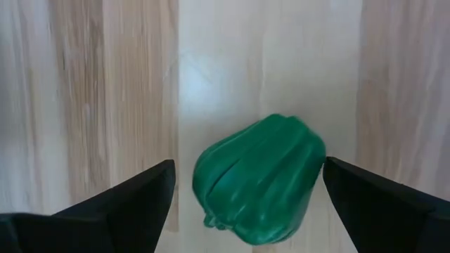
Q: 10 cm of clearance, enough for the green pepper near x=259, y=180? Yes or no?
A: yes
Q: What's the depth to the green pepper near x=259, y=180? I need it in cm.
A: By my estimate, the green pepper near x=259, y=180 is 8.7 cm from the camera.
